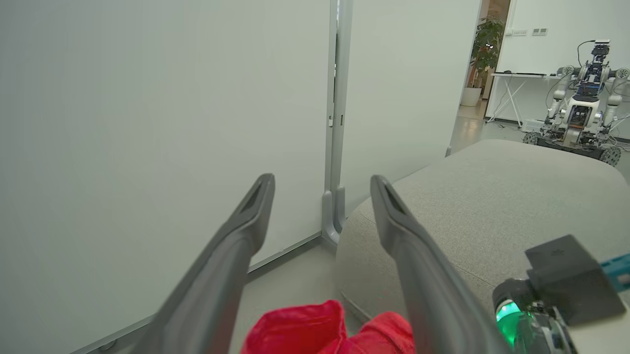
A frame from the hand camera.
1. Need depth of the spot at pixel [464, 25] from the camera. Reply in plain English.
Measured from the camera, the spot at pixel [464, 25] is 110.7 cm away.
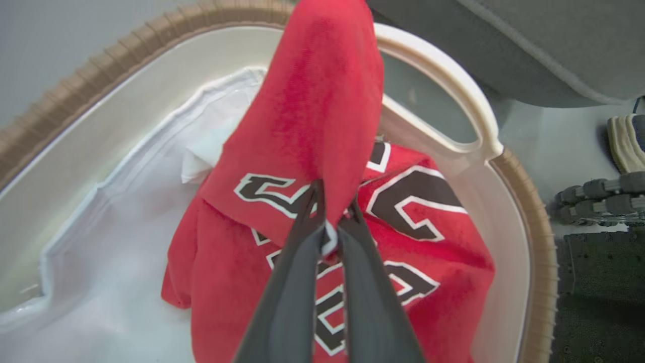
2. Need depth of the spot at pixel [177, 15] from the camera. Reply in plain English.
Measured from the camera, the spot at pixel [177, 15] is 10.1 cm away.
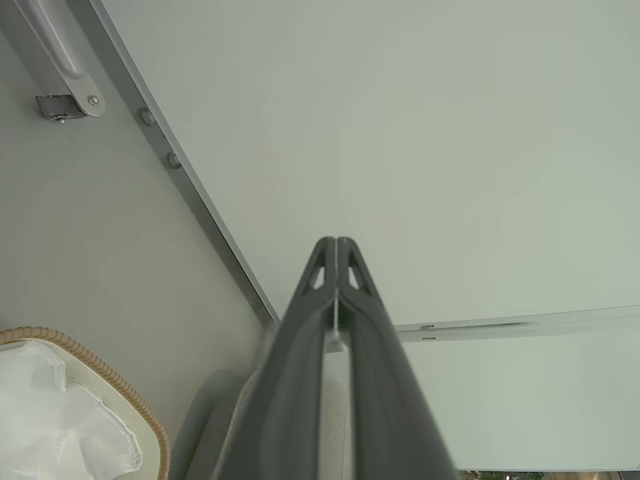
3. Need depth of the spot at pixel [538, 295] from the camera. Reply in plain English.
Measured from the camera, the spot at pixel [538, 295] is 71.1 cm away.
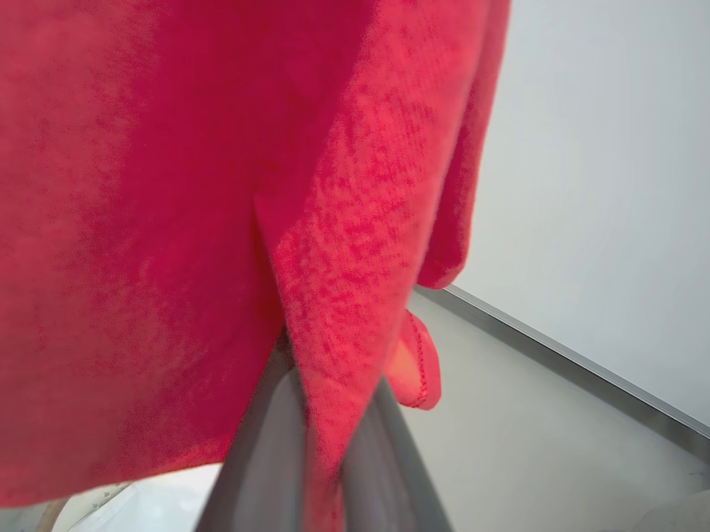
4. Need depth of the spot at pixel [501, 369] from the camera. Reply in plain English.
Measured from the camera, the spot at pixel [501, 369] is 65.1 cm away.
